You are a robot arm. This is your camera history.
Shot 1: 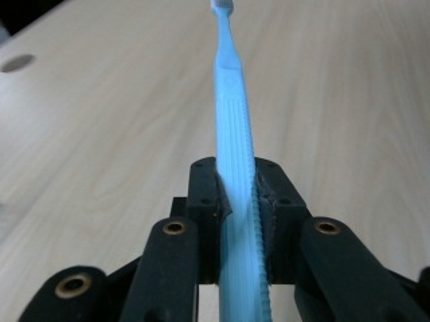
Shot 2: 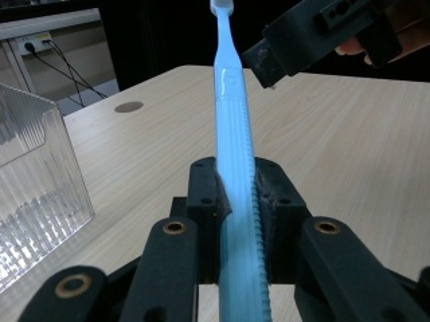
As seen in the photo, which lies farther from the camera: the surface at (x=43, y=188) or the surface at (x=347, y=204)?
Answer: the surface at (x=347, y=204)
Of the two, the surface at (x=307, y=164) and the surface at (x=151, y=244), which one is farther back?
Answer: the surface at (x=307, y=164)
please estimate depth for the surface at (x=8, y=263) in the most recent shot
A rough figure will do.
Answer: 0.20 meters
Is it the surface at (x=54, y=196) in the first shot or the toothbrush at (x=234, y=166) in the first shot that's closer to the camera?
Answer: the toothbrush at (x=234, y=166) in the first shot
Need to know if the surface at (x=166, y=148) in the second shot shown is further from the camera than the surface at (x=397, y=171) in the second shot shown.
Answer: yes
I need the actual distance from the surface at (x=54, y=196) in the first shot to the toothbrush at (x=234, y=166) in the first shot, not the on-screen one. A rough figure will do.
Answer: 0.19 meters
